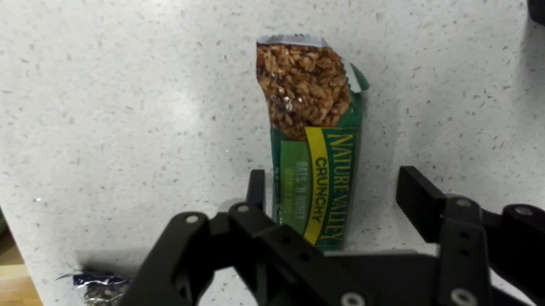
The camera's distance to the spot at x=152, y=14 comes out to 143 millimetres.
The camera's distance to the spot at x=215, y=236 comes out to 114 millimetres.
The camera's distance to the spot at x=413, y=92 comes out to 160 millimetres.
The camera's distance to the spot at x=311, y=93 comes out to 140 millimetres.
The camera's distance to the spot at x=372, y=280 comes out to 84 millimetres.
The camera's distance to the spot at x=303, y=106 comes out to 140 millimetres.
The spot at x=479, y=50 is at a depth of 153 millimetres.
